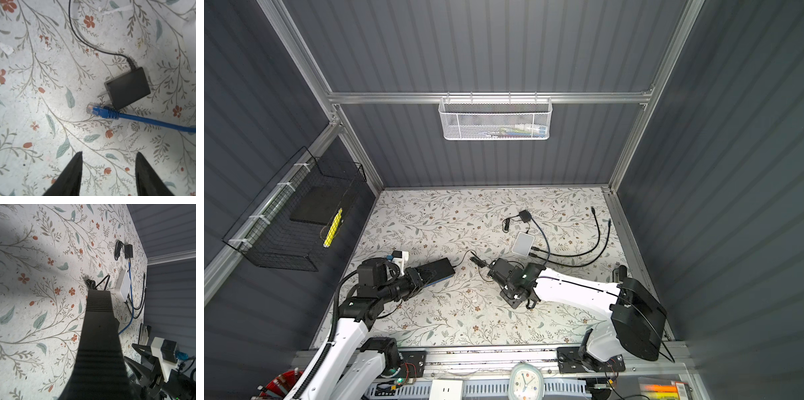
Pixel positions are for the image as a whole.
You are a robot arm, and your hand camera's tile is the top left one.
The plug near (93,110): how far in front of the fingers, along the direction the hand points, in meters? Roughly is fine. 0.06
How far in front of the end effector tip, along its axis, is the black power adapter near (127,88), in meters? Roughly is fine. 0.06
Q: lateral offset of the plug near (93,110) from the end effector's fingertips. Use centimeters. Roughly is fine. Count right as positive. -2
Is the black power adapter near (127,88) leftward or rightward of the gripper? right
